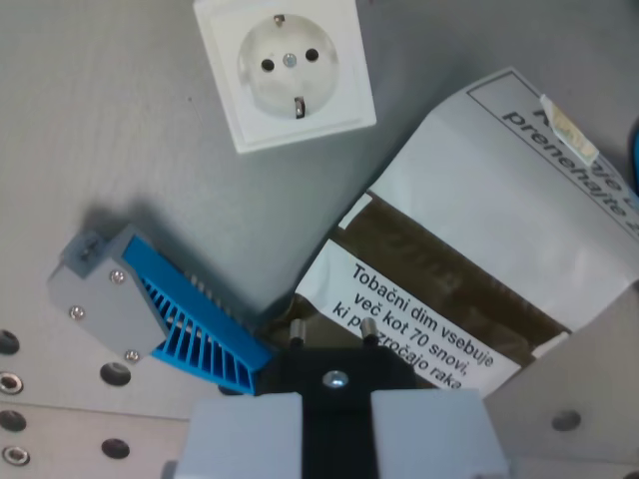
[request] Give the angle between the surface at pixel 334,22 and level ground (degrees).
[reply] around 4 degrees
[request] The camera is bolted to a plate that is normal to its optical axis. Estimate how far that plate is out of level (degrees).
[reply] around 26 degrees
